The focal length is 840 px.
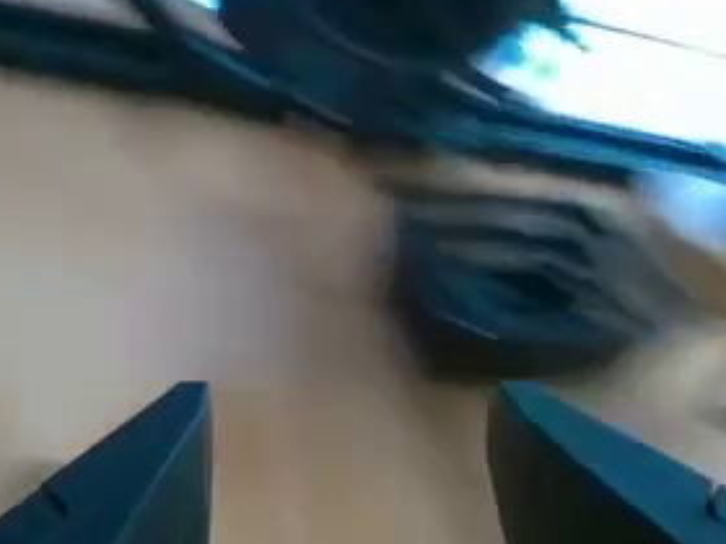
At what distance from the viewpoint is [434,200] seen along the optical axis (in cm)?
48.5

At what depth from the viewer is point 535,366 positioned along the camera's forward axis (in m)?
0.449

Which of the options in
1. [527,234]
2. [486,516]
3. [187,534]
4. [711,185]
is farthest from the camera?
[711,185]

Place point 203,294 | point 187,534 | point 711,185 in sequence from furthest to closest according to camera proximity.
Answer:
point 711,185
point 203,294
point 187,534

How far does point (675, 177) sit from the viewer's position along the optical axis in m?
0.655

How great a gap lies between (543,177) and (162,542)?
609 mm

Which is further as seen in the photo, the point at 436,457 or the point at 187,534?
the point at 436,457

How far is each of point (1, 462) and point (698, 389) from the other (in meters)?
0.387

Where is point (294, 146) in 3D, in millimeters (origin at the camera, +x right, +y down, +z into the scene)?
(-46, -83, 555)

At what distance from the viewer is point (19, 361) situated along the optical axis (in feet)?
1.093

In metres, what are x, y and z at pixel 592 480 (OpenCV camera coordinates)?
(0.021, 0.019, 0.080)

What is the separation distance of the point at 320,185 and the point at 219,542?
272mm

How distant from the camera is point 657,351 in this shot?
1.717ft

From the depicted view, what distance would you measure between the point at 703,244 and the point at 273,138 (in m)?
0.295

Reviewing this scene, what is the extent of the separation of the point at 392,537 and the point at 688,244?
13.21 inches

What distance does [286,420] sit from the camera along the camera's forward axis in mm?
366

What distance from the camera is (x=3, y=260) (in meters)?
0.374

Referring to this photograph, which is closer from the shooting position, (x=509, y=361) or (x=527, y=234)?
(x=509, y=361)

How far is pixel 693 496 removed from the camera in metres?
0.076

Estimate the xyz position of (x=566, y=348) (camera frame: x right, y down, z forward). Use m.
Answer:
(0.103, 0.039, 0.442)

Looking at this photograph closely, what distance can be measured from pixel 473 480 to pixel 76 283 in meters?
0.201

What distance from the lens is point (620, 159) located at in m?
0.699

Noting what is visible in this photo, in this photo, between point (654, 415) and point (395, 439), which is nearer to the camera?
point (395, 439)
